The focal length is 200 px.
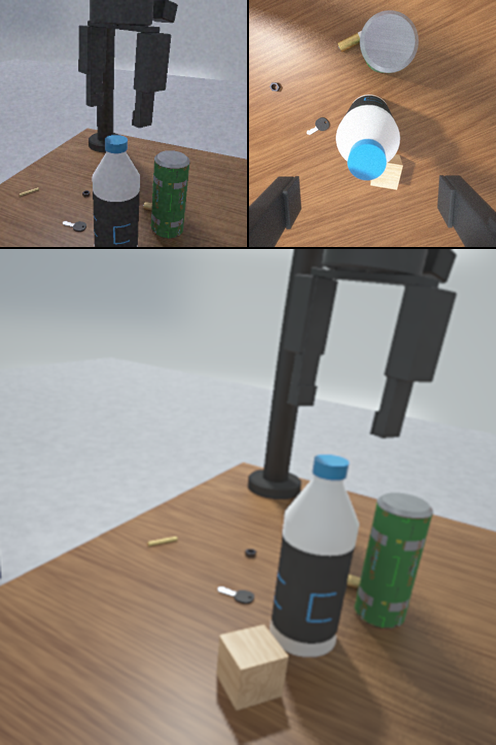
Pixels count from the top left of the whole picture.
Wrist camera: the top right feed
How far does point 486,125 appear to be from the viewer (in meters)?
0.338

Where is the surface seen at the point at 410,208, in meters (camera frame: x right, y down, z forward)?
(0.069, 0.156, 0.376)

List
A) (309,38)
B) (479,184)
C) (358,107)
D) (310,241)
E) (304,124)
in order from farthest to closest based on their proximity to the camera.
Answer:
(310,241) > (479,184) > (304,124) > (309,38) > (358,107)

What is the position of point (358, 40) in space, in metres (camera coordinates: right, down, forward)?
(-0.021, -0.119, 0.293)

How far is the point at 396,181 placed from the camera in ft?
1.035

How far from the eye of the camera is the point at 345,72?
1.038 ft

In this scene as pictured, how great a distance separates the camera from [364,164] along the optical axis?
0.511 feet

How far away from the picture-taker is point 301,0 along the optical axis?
0.292 metres

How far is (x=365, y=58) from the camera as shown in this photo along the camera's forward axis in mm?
187

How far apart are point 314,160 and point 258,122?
0.110m

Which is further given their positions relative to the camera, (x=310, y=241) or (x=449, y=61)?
(x=310, y=241)

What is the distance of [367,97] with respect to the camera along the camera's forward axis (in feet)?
0.930

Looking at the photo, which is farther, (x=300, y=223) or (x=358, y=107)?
(x=300, y=223)

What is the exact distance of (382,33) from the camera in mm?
179

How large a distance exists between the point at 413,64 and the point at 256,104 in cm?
25.6

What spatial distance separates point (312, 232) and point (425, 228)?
21.5 cm

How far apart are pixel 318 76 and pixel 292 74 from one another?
0.042 metres
